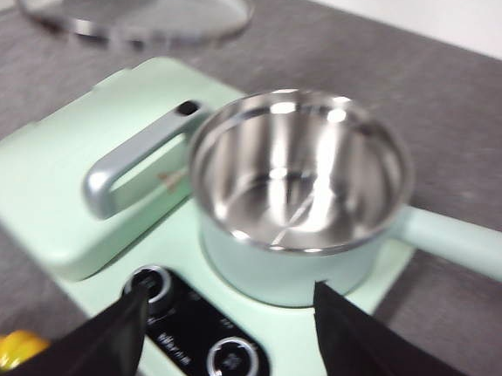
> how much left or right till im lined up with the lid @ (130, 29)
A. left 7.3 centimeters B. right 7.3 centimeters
A
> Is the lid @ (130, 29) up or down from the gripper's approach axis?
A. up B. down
A
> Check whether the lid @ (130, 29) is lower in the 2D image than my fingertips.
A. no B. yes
A
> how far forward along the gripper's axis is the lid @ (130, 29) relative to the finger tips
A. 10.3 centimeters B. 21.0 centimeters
B
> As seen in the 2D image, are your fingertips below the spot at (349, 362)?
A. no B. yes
A
